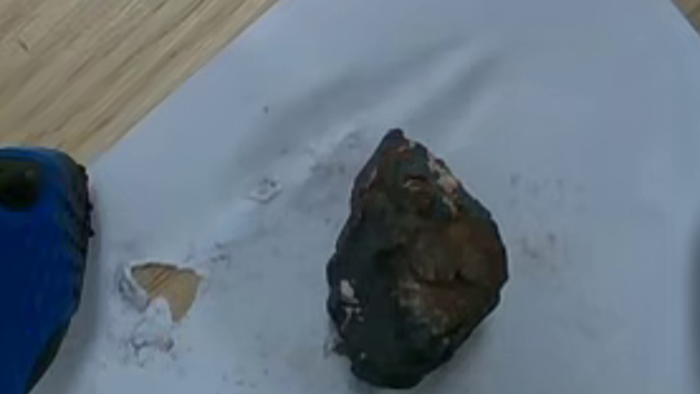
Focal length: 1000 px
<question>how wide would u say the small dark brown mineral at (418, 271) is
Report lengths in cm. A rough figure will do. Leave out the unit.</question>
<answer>2</answer>
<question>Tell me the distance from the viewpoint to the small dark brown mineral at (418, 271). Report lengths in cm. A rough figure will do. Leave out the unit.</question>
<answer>10</answer>
